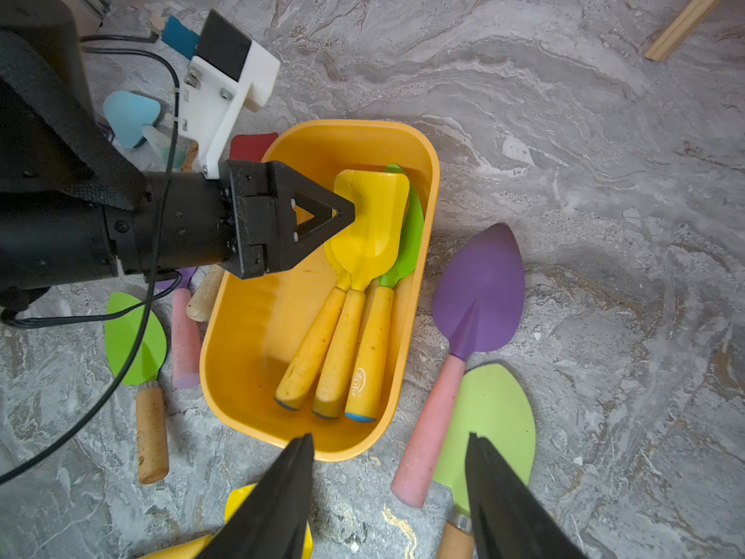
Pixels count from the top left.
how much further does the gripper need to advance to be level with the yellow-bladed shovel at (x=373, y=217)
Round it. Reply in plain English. About 0.22 metres.
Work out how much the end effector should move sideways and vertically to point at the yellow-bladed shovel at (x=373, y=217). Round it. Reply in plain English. Shift it 0.02 metres to the left and 0.00 metres up.
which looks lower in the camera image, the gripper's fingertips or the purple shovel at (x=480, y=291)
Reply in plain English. The gripper's fingertips are lower in the camera image.
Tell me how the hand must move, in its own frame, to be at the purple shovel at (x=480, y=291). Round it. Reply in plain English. The hand-frame displacement from the fingertips to the purple shovel at (x=480, y=291) is 0.07 metres to the right, 0.04 metres down and 0.17 metres forward.
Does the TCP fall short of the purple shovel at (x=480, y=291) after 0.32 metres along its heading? No.
